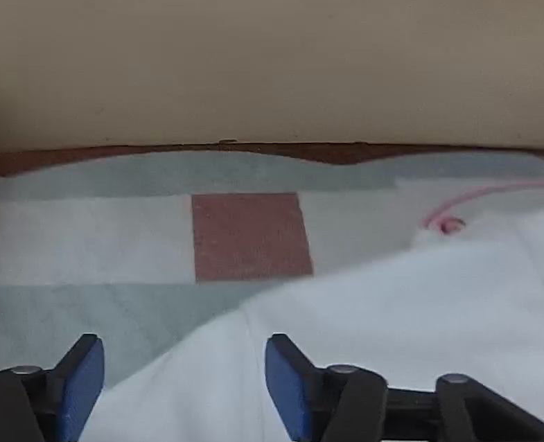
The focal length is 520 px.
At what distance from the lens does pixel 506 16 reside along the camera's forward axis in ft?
0.979

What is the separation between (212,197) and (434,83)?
0.565ft

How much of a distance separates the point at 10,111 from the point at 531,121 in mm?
392

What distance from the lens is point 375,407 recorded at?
91mm

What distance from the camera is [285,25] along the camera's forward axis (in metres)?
0.289

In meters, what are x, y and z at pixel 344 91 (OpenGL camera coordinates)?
(0.050, 0.085, -0.335)

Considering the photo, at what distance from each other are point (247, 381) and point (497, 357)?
0.472 ft

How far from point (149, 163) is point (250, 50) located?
0.318 feet

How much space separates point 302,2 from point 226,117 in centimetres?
9.5

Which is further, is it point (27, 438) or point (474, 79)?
point (474, 79)

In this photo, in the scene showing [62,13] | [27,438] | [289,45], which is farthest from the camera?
[289,45]

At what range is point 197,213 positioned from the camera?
12.15 inches

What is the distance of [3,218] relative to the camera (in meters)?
0.282

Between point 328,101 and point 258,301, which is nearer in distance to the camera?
point 258,301

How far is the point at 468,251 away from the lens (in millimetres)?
324

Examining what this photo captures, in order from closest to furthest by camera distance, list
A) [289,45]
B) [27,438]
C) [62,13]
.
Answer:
[27,438], [62,13], [289,45]

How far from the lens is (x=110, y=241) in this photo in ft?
0.939

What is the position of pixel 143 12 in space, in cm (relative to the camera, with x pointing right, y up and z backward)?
(-6.8, 11.7, -26.6)

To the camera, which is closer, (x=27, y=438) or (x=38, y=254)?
(x=27, y=438)

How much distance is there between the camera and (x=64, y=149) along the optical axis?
1.057 feet

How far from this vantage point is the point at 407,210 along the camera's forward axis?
0.337 metres

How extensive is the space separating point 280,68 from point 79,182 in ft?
0.474

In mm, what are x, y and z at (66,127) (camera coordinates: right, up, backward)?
(-133, 63, -319)
